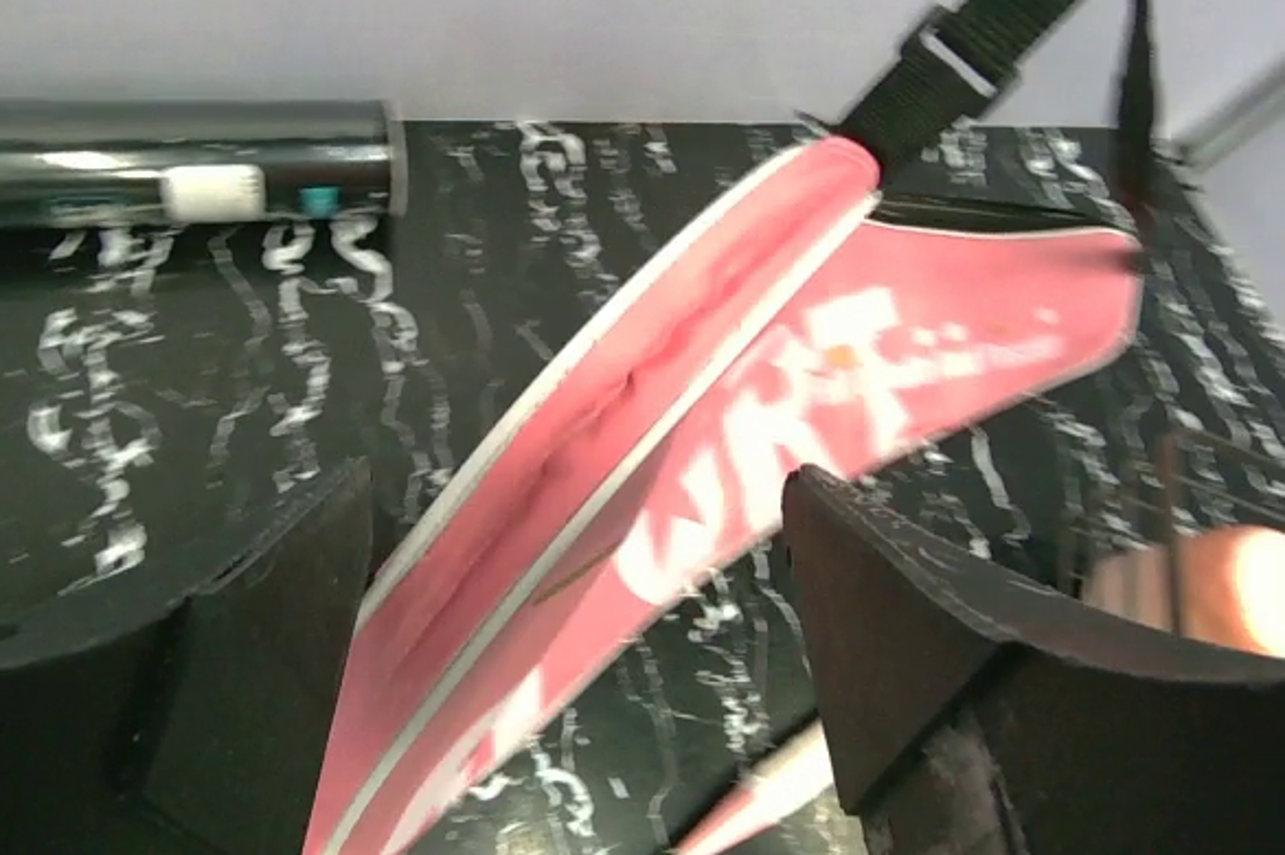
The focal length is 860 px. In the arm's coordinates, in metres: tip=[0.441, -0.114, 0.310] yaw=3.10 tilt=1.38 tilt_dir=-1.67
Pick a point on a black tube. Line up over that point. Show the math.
Black tube: pixel (123, 169)
Going straight down, the gripper lands at: (408, 712)
Offset right in the picture ≈ -0.172 m
Offset up in the picture ≈ 0.238 m
Picture right, in the arm's axes = (cos(yaw), sin(yaw)) = (cos(3.10), sin(3.10)) = (-0.999, 0.042)
Picture up, in the arm's axes = (-sin(yaw), cos(yaw)) = (-0.042, -0.999)
Move = offset right × picture right + offset up × picture up = -0.172 × (-0.999, 0.042) + 0.238 × (-0.042, -0.999) = (0.162, -0.245) m
Goal = tip + move = (0.441, -0.114) + (0.162, -0.245) = (0.603, -0.359) m
Distance to move = √(0.162² + (-0.245)²) = 0.294 m
Lined up before moving (within 0.02 m)? 0.294 ≥ 0.02, so no
